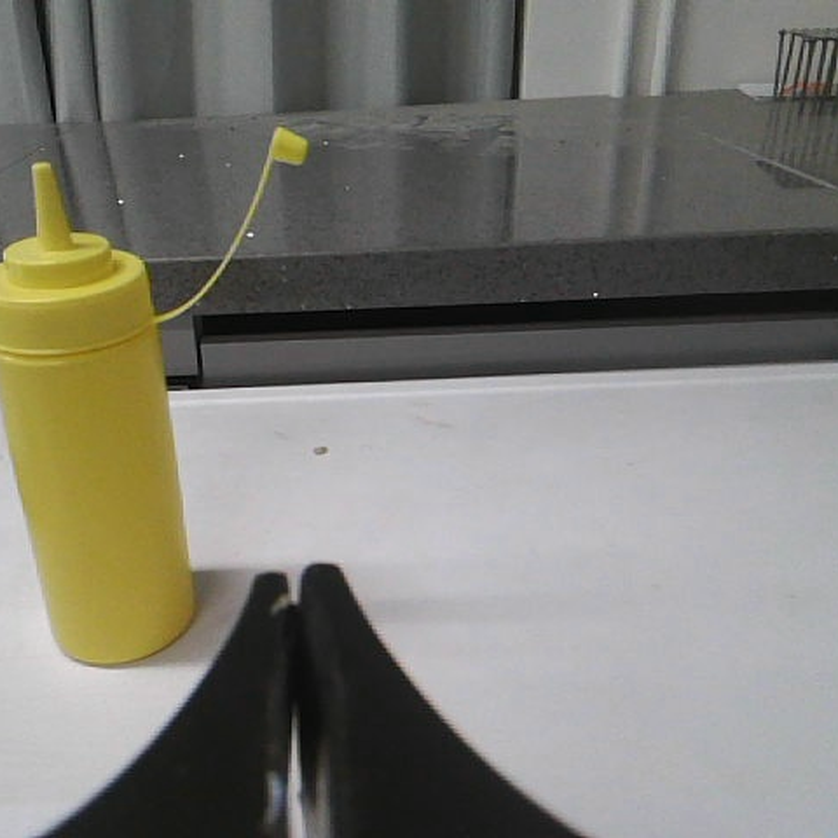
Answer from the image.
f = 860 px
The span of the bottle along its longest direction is 20.0 cm.
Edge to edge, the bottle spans 6.0 cm.
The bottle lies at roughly 29.3 cm from the camera.
